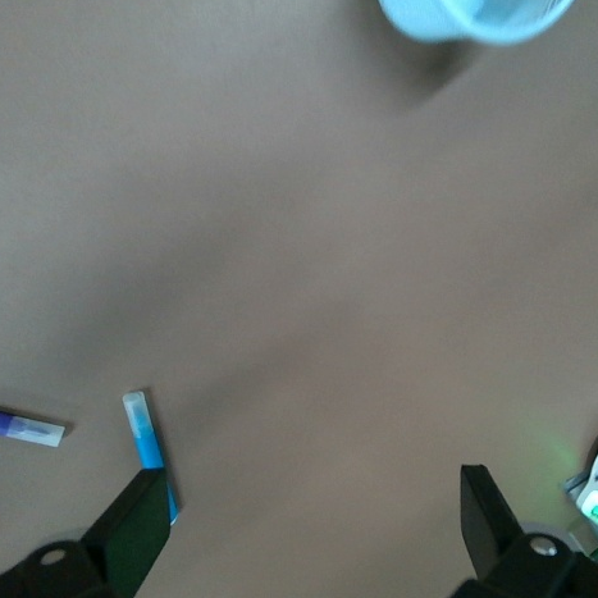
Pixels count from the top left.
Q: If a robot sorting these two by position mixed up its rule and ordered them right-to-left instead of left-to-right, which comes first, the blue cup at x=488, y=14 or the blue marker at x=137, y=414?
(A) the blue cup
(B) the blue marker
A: (A) the blue cup
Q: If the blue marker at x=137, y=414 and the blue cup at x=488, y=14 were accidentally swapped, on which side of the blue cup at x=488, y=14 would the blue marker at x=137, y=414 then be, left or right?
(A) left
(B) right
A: (B) right
